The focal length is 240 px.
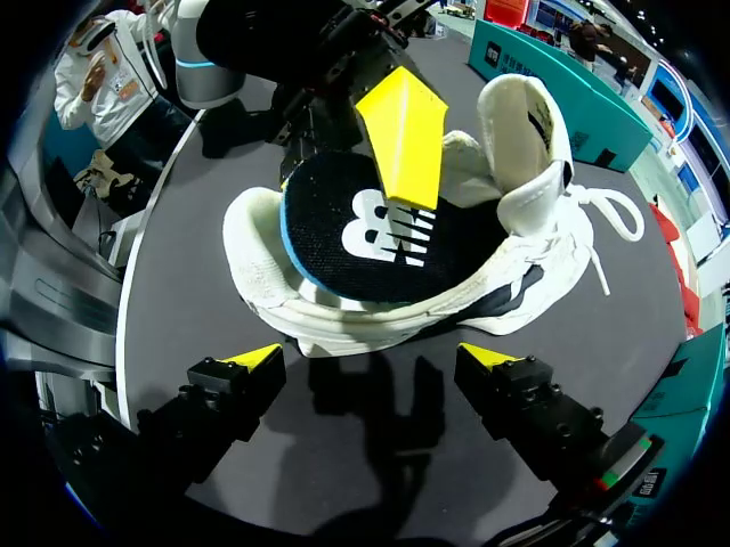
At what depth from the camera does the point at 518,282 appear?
0.390ft

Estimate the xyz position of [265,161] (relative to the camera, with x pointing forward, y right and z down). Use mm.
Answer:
(262, -131, -125)

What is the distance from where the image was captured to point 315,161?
100 millimetres

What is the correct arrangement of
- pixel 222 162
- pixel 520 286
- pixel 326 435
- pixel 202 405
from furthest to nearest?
pixel 222 162, pixel 326 435, pixel 520 286, pixel 202 405

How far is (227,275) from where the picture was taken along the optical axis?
7.92 inches

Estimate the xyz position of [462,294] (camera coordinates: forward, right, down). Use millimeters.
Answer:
(88, 35, 13)

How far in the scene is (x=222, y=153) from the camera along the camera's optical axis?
28.0cm

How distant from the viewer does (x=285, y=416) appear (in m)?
0.15

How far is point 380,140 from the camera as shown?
6.5 cm

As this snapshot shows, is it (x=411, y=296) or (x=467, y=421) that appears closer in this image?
(x=411, y=296)

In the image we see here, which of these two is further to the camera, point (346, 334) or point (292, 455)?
point (292, 455)

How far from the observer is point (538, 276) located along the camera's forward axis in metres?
0.13

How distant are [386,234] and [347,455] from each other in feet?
0.54

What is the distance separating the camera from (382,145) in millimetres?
65

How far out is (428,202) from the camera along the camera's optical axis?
6.9cm

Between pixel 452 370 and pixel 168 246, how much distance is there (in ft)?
1.08

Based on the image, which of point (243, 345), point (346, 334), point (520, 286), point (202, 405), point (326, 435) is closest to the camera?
point (202, 405)

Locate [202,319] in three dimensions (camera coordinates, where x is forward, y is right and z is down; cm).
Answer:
(18.3, -15.9, 5.4)

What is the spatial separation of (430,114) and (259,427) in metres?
0.23

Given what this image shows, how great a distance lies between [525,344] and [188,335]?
308mm

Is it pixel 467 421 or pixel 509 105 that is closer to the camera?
pixel 509 105

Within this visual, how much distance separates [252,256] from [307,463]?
16.9cm

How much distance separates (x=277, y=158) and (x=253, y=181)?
42 millimetres
